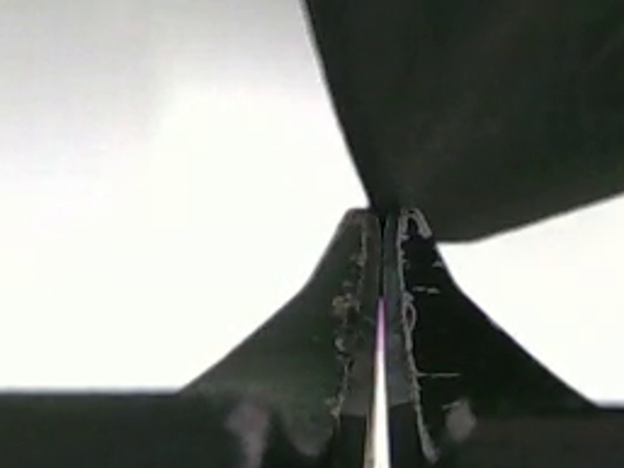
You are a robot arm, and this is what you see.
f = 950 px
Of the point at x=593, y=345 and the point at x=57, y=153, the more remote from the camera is the point at x=593, y=345.
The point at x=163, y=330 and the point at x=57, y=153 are 6 cm apart.
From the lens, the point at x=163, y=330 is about 27 cm away.
